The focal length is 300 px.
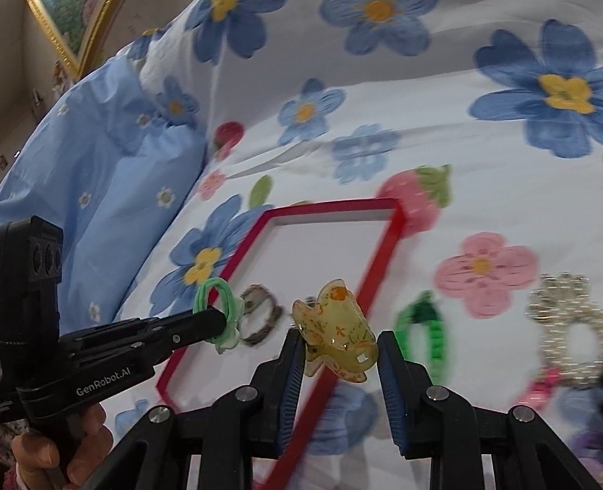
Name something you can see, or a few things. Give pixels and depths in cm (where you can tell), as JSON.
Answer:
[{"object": "pearl scrunchie", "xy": [572, 331], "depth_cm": 12.3}, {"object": "dark green braided band", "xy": [423, 336]}, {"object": "blue pillow", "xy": [93, 159]}]

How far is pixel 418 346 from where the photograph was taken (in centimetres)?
19.2

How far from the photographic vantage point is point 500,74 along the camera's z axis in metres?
0.292

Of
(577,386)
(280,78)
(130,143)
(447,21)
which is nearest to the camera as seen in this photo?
(577,386)

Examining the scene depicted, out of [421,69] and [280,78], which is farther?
[280,78]

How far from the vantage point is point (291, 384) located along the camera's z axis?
8.6 cm

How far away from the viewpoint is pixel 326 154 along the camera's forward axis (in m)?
0.444

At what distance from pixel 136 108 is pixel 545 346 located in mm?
992

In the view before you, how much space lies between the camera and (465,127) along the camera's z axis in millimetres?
300

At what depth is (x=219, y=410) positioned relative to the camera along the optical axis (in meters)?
0.067

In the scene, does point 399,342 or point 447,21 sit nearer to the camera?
point 399,342

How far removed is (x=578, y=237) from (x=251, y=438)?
0.818 feet

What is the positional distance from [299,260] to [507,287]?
8.86 inches

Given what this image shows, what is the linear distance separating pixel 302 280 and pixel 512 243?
212 mm

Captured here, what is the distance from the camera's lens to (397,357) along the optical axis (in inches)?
3.59

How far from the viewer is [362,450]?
0.156 metres

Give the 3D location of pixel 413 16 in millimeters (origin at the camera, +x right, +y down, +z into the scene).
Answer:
(148, -342, 313)

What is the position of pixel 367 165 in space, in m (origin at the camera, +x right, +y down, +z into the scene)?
(0.089, -0.111, 0.391)
